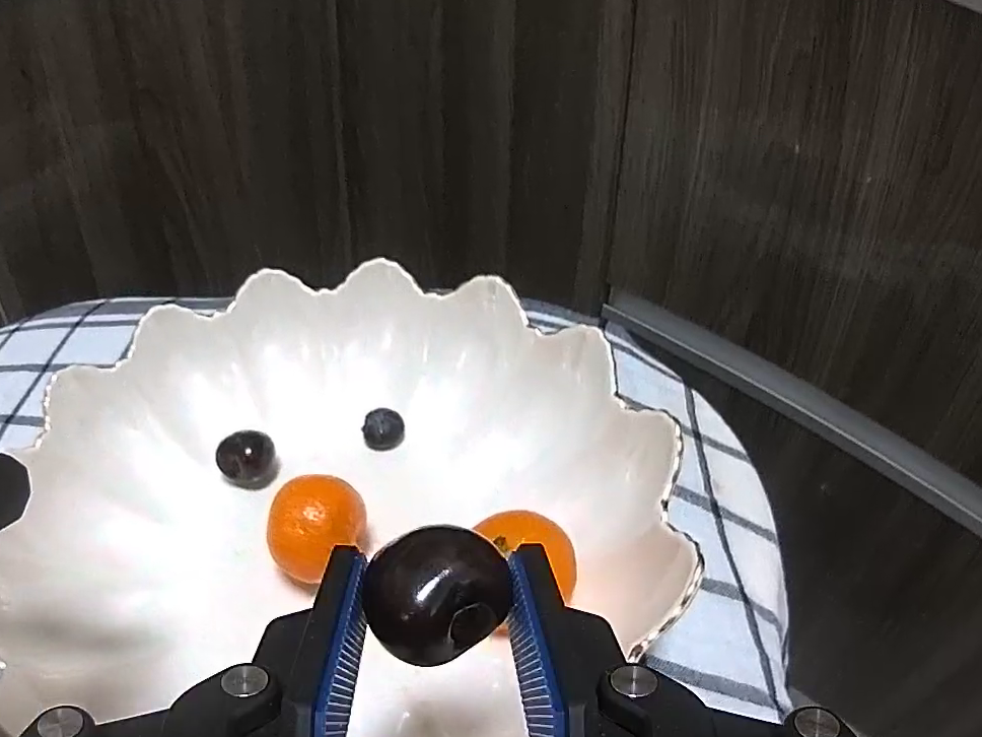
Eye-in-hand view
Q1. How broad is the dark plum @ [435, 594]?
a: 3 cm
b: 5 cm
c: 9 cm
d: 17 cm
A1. a

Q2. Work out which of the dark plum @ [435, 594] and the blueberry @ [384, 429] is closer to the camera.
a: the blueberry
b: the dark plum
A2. b

